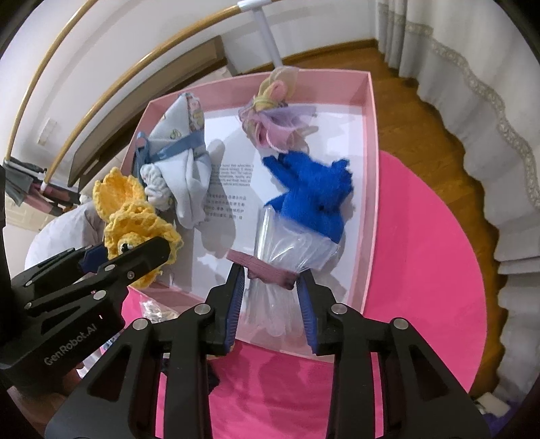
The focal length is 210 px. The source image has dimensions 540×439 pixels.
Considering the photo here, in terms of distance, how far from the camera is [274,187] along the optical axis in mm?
195

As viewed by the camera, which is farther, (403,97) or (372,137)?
(403,97)

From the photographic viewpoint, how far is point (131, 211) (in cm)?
13.2

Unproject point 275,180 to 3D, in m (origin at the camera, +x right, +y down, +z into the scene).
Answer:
(0.008, -0.036, 0.195)

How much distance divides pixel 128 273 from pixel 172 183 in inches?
2.99

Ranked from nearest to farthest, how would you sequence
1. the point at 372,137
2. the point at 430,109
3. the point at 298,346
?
the point at 298,346 < the point at 372,137 < the point at 430,109

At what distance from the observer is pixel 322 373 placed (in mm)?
145

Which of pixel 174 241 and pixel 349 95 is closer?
pixel 174 241

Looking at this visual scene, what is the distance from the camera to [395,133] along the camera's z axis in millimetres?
835

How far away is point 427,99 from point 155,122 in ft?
4.060

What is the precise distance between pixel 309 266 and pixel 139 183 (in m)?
0.148

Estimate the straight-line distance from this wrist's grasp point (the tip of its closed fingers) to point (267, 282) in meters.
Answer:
0.022

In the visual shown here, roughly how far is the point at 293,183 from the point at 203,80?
942 mm

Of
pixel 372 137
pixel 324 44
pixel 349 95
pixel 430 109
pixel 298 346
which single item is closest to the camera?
pixel 298 346

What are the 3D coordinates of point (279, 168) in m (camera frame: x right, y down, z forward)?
(0.011, -0.041, 0.168)

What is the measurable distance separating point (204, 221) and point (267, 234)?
0.111 metres

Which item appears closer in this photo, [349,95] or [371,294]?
[371,294]

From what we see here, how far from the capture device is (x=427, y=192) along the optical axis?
0.150 meters

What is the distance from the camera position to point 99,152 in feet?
3.080

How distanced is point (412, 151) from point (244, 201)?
98.9 centimetres

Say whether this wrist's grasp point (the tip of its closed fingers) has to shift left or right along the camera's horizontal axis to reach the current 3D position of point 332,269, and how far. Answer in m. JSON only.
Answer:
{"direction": "right", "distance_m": 0.053}

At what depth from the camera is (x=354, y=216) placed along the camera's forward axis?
0.166 meters

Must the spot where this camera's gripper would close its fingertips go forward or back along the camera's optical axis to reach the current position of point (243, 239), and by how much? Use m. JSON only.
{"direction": "forward", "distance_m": 0.064}

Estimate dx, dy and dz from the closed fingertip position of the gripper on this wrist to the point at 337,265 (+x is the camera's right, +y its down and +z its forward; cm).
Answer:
(5.7, 0.3, 3.3)

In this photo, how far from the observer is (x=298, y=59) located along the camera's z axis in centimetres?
109.1

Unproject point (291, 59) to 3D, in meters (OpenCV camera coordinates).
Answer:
(0.161, -1.050, 1.079)

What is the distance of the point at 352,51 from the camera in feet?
3.292
